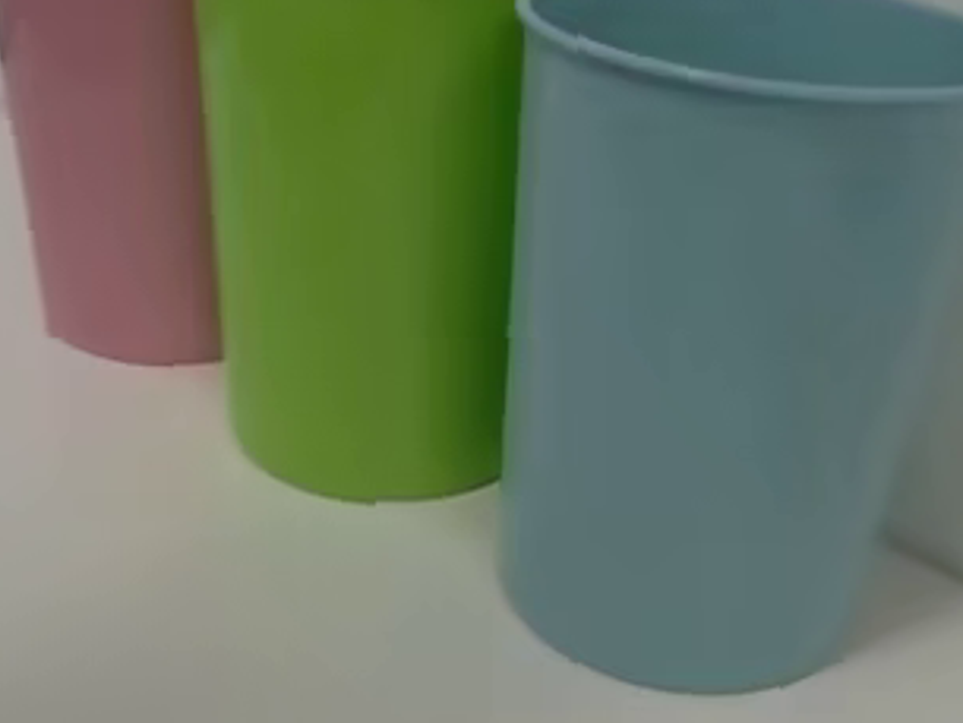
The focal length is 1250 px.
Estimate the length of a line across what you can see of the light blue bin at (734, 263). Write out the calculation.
Physical size ≈ 14.1 cm
Edge pixels: (511, 322), (928, 336)
Apparent size = √((928 - 511)² + (336 - 322)²) = 417 px
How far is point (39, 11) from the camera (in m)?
0.543
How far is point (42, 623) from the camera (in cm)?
46.7
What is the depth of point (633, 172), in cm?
36.0
